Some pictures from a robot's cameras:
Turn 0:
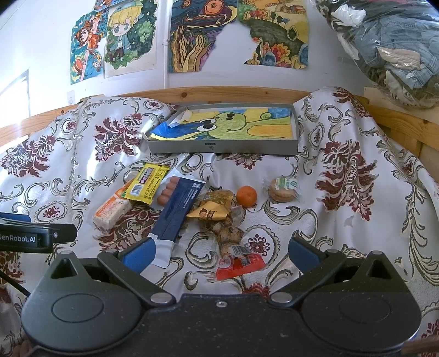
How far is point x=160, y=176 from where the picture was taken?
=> 15.1 inches.
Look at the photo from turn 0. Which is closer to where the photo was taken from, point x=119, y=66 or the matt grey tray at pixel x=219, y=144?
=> The matt grey tray at pixel x=219, y=144.
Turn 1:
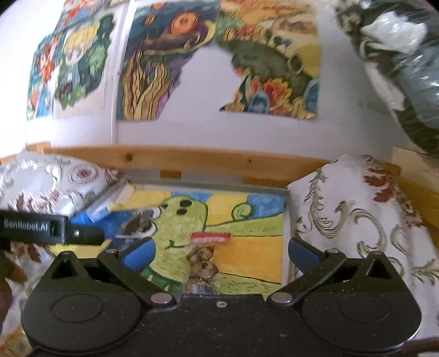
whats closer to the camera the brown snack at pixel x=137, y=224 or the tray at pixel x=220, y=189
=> The brown snack.
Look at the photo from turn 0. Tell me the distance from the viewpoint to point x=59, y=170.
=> 15.0 inches.
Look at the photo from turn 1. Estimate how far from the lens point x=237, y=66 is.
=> 17.0 inches.
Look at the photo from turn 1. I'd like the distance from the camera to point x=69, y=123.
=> 20.3 inches.
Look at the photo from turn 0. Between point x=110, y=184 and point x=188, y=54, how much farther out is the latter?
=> 9.6 inches.
